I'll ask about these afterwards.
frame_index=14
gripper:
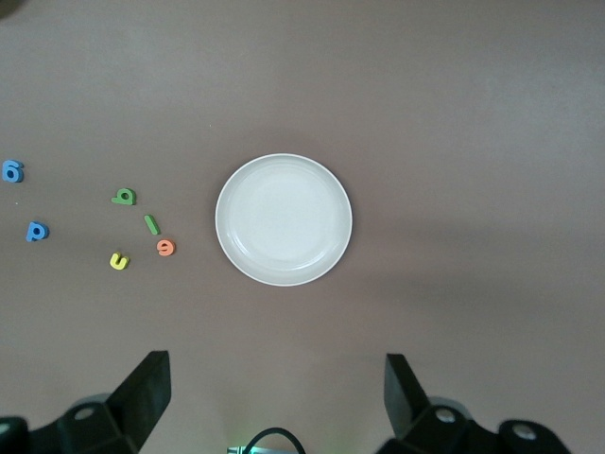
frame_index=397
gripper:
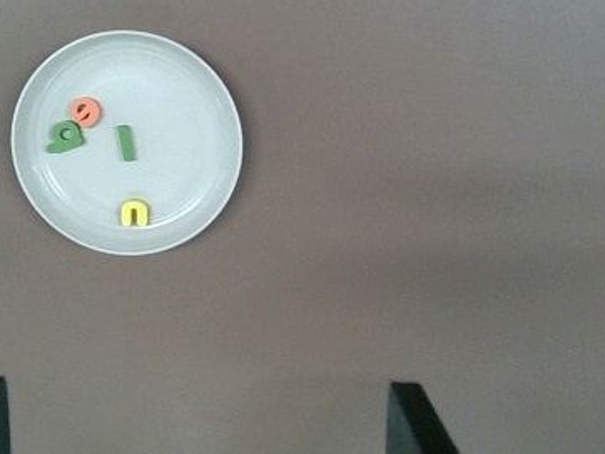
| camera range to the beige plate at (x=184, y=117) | 56.2 cm |
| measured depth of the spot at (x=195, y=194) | 58.7 cm |
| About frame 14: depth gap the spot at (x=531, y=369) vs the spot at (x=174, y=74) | 9.9 cm |
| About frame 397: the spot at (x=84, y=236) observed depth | 57.5 cm |
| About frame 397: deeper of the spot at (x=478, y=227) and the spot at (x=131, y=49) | the spot at (x=478, y=227) |
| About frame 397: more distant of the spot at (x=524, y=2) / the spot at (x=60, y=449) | the spot at (x=60, y=449) |
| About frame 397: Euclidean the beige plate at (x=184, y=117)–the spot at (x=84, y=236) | 14.1 cm |
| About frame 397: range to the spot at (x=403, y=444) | 14.0 cm |
